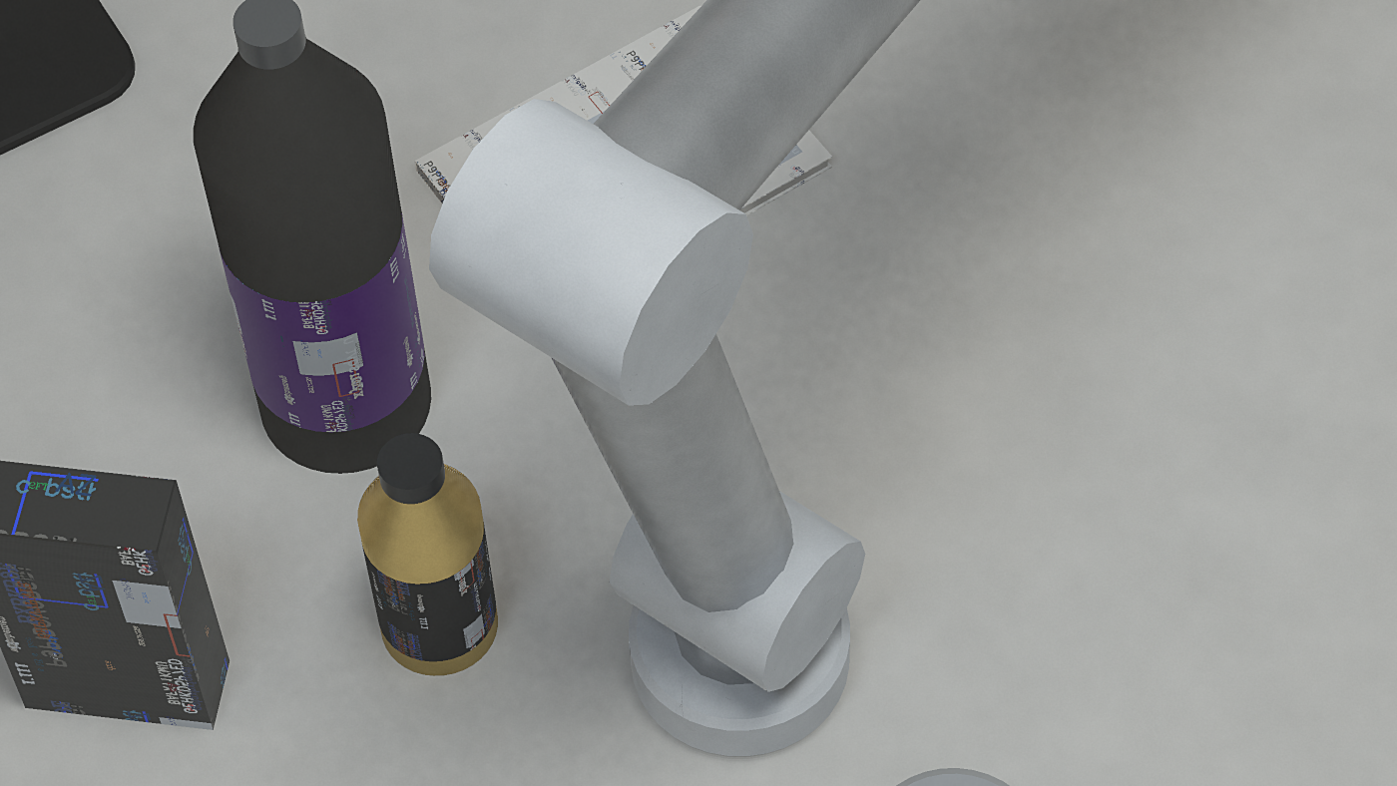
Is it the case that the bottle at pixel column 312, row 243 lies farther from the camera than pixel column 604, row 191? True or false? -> true
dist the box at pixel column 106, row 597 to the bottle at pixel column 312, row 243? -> 0.19 m
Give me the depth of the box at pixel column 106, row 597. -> 1.56 m
